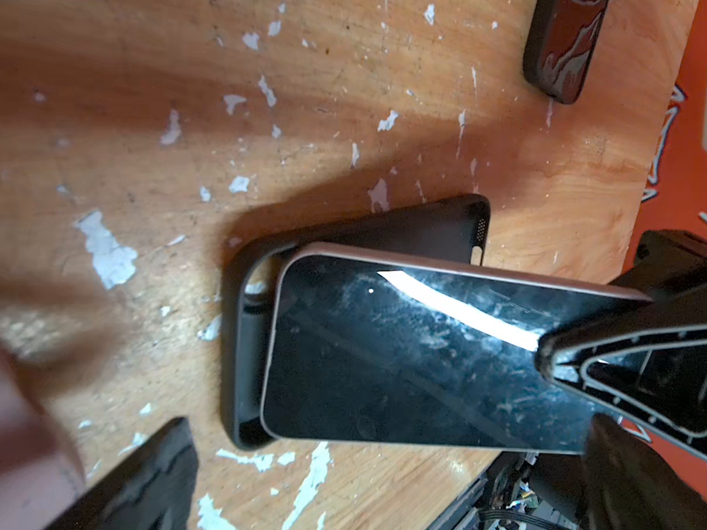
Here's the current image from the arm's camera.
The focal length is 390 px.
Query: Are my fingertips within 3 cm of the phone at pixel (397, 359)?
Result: no
